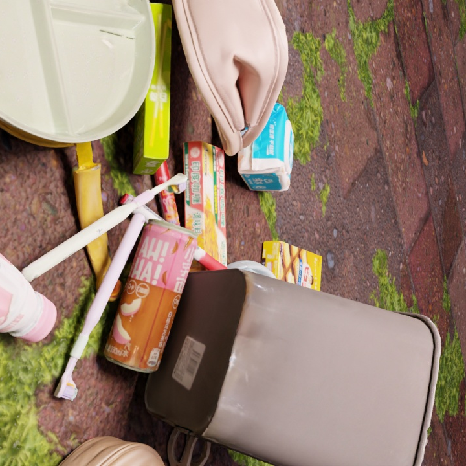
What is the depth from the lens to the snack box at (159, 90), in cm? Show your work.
Edge pixels: (157, 3), (150, 174)
Real size across the view ≈ 17.7 cm
Apparent size = √((157 - 150)² + (174 - 3)²) = 171 px
Focal length ≈ 590 px
Depth = focal length · real size / apparent size = 590 · 17.7 / 171 = 61.1 cm
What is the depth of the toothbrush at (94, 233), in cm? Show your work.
Edge pixels: (22, 275), (187, 177)
Real size across the view ≈ 17.8 cm
Apparent size = √((187 - 22)² + (275 - 177)²) = 192 px
Depth = focal length · real size / apparent size = 590 · 17.8 / 192 = 54.7 cm
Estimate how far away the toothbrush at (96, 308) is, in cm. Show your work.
Edge pixels: (137, 212), (63, 399)
Real size across the view ≈ 19.1 cm
Apparent size = √((137 - 63)² + (399 - 212)²) = 201 px
Depth = focal length · real size / apparent size = 590 · 19.1 / 201 = 56.1 cm
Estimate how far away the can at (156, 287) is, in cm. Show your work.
Edge pixels: (173, 225), (127, 368)
Real size across the view ≈ 15.2 cm
Apparent size = √((173 - 127)² + (368 - 225)²) = 150 px
Depth = focal length · real size / apparent size = 590 · 15.2 / 150 = 59.8 cm
